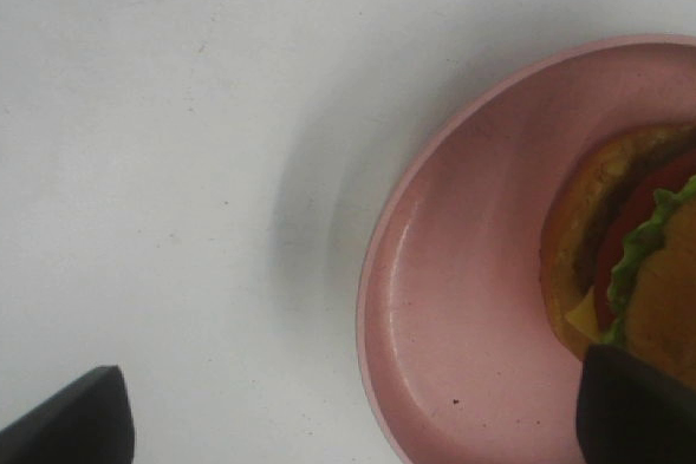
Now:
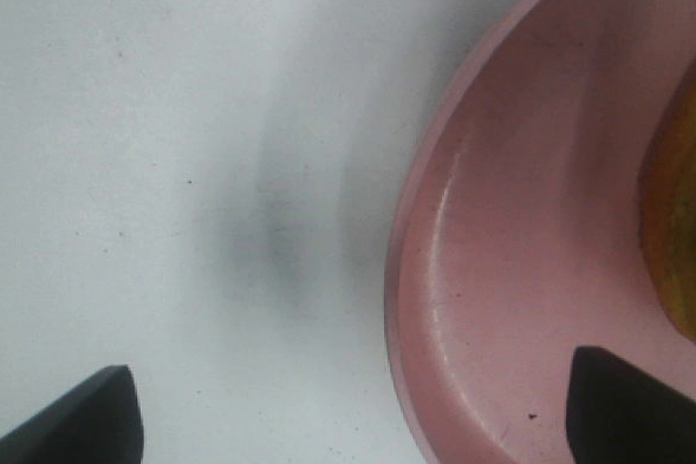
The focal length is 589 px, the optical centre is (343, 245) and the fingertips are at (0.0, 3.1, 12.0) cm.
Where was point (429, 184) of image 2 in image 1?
[395, 221]
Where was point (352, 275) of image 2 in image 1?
[334, 282]
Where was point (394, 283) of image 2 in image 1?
[364, 290]
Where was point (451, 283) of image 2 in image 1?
[405, 294]
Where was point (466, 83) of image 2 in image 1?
[425, 156]
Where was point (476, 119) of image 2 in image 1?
[431, 181]
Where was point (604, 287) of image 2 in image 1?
[512, 308]
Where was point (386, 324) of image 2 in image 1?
[356, 319]
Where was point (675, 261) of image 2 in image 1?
[556, 289]
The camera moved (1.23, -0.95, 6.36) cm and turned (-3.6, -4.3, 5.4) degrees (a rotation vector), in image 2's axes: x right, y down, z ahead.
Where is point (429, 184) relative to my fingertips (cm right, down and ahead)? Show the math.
In image 1: (395, 221)
Lens distortion: small
Without the rotation = (395, 221) rotated by (3.6, 4.3, -5.4) degrees = (436, 176)
Parallax in y = 176 - 184 = -8 px, too small to triangulate
Depth ~ 16.4 cm
Right of the camera = (x - centre x) * depth / focal length = (429 - 343) * 16.4 / 589 = 2.4 cm
Down from the camera = (y - centre y) * depth / focal length = (184 - 245) * 16.4 / 589 = -1.7 cm
From the fingertips = (right, down, depth) - fingertips = (2.4, -1.7, 16.4) - (0.0, 3.1, 12.0) = (2.4, -4.8, 4.4) cm
Between the fingers? no
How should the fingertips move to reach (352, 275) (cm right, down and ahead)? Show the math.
In image 1: (334, 282)
Lens distortion: small
Without the rotation = (334, 282) rotated by (3.6, 4.3, -5.4) degrees = (380, 244)
Parallax in y = 244 - 275 = -31 px
Pixels from centre = 244 - 245 = -1 px
Depth = (focal length * move down - pixels from centre * move ahead) / parallax = (589 * (-0.95) - (-1) * 6.36) / (-31) = (-559.55 - (-6.36)) / (-31) = -553.19 / (-31) = 17.8 cm
Right of the camera = (x - centre x) * depth / focal length = (352 - 343) * 17.8 / 589 = 0.3 cm
Down from the camera = (y - centre y) * depth / focal length = (275 - 245) * 17.8 / 589 = 0.9 cm
From the fingertips = (right, down, depth) - fingertips = (0.3, 0.9, 17.8) - (0.0, 3.1, 12.0) = (0.3, -2.2, 5.8) cm
Between the fingers? no
